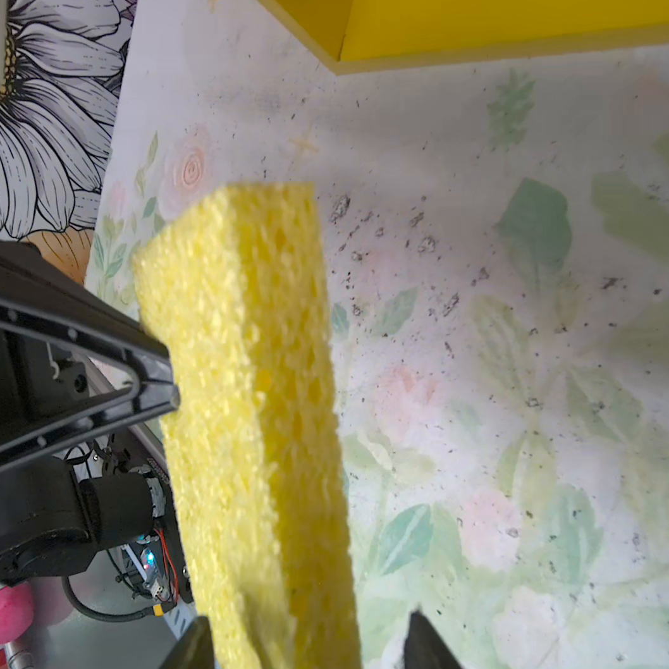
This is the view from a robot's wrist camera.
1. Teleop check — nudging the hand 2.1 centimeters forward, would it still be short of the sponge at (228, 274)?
no
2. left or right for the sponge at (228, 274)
left
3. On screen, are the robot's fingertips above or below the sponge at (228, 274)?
below
